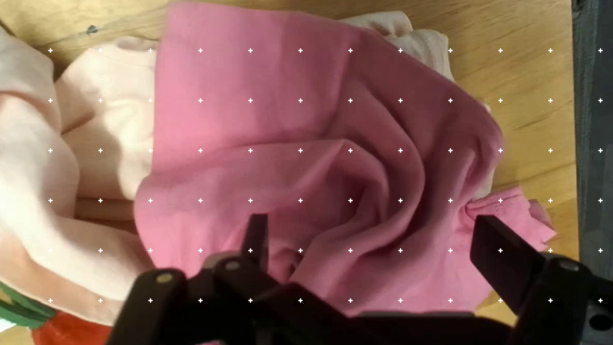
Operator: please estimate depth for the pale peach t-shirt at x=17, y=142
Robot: 16.4 cm
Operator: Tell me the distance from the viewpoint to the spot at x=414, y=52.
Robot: 23.5 cm
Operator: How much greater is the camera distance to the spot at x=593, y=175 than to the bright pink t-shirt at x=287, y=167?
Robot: 113.3 cm
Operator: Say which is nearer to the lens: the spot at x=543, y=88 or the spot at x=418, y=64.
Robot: the spot at x=418, y=64
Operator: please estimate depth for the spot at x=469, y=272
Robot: 23.1 cm
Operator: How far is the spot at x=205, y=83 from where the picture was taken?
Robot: 22.4 cm
